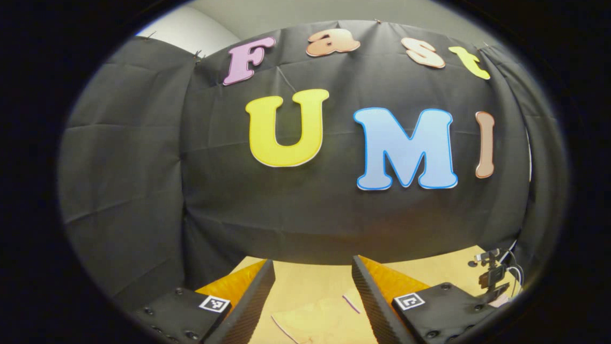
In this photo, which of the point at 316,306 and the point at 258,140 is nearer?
the point at 316,306

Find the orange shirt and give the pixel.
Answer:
(328,328)

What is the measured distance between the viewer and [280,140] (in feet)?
2.131

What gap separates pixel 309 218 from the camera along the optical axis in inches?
24.21

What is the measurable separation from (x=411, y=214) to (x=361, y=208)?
0.205 m

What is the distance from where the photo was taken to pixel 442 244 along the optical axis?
51.1cm

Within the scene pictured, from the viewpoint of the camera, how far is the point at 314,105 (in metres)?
0.605

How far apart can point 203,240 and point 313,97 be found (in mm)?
956

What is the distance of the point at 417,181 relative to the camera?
523 mm

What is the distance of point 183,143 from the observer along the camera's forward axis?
76.8 centimetres

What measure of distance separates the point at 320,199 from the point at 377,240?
294 mm

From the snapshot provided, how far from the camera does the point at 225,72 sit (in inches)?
28.63

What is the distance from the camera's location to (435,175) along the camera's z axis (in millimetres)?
487

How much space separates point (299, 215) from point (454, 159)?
653 mm

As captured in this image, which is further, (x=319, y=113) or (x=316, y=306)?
(x=319, y=113)

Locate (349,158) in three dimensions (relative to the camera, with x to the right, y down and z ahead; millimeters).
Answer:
(153, -54, 583)

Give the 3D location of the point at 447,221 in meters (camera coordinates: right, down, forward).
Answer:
(0.582, 0.220, 0.498)
